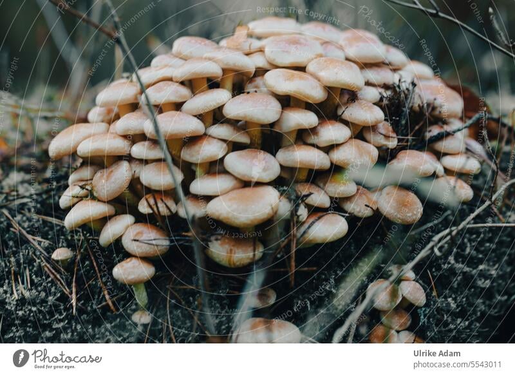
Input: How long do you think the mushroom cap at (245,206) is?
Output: Roughly 4.0 centimetres.
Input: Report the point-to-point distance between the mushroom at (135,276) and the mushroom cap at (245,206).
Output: Roughly 7.6 centimetres.
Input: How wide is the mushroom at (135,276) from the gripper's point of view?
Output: Roughly 2.0 centimetres.
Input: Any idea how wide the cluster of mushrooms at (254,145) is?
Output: Roughly 23.9 centimetres.
